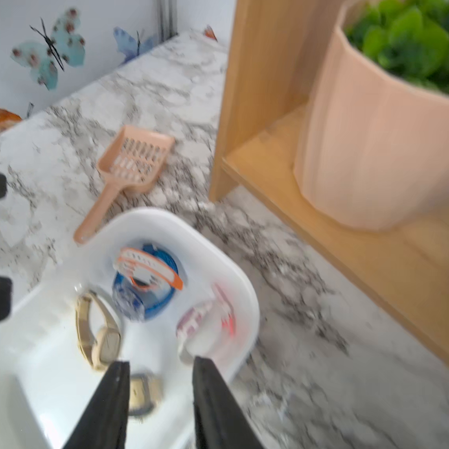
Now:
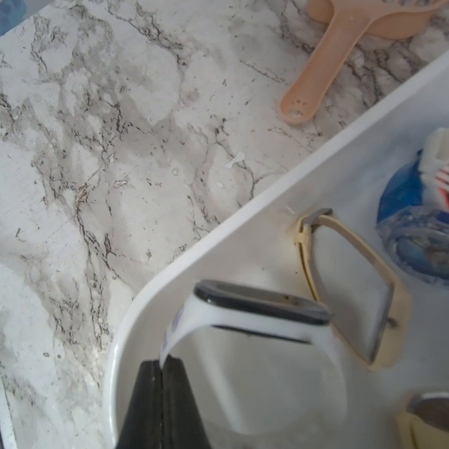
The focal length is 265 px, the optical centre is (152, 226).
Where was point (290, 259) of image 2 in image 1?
[79, 320]
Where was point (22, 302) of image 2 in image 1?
out of view
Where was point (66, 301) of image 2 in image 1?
out of view
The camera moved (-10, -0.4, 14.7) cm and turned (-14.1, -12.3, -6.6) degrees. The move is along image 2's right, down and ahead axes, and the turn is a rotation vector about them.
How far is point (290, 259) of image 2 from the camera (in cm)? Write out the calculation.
Match in image 1: (79, 320)
Lens distortion: small, but non-square pixels can throw off triangulation
Depth by eye ≈ 15.4 cm
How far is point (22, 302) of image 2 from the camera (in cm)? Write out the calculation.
Match in image 1: out of view, so can't triangulate
Depth by eye ≈ 18.6 cm
